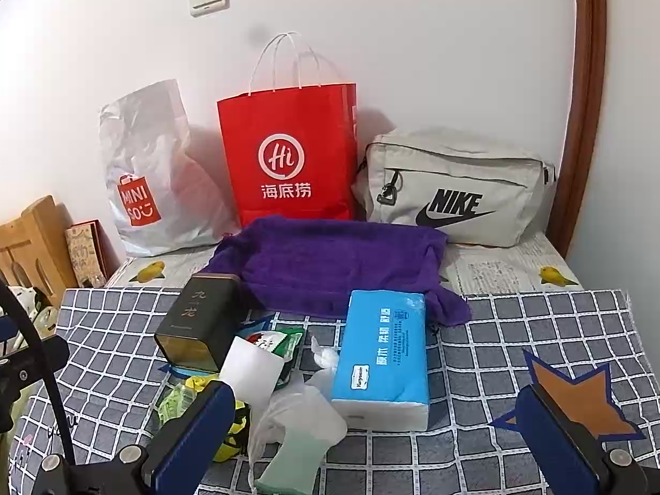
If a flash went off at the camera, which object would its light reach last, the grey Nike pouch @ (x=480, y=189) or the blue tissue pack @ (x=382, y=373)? The grey Nike pouch.
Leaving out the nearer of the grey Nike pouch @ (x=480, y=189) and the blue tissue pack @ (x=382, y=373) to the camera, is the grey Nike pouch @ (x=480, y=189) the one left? Yes.
